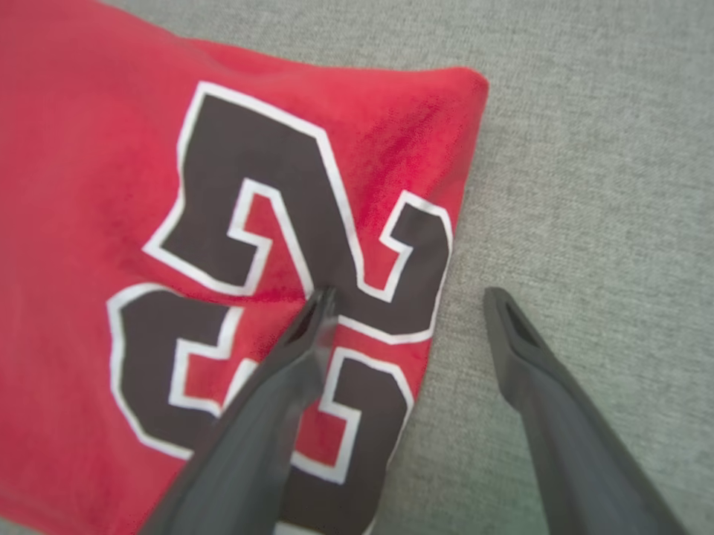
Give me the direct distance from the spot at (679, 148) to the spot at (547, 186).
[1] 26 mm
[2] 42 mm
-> 2
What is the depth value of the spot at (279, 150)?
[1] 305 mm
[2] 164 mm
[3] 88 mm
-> 3
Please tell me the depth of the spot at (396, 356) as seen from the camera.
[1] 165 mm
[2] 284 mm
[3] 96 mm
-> 3
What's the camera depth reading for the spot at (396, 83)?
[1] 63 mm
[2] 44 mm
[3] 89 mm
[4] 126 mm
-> 3
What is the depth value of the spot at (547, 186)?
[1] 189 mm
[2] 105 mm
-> 2
